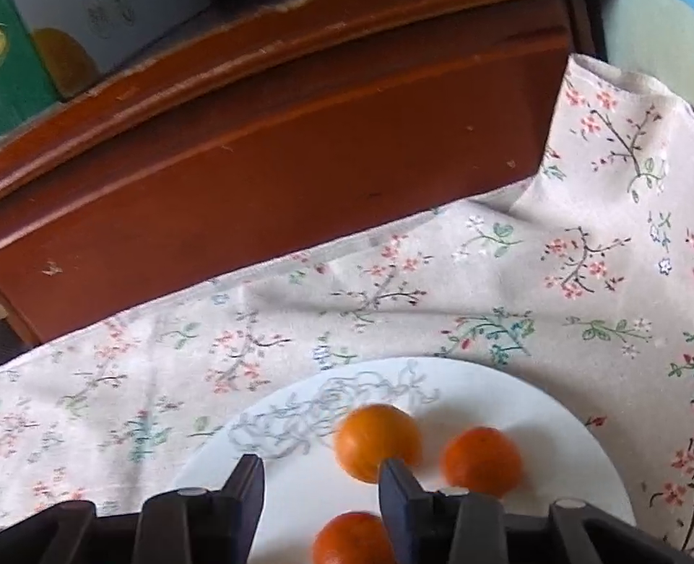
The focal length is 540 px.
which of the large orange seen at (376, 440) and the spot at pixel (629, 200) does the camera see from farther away spot at pixel (629, 200)
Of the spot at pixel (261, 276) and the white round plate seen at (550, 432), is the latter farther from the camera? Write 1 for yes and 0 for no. 0
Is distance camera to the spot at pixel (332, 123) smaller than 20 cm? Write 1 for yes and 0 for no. 0
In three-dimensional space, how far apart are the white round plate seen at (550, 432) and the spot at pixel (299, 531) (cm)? 11.2
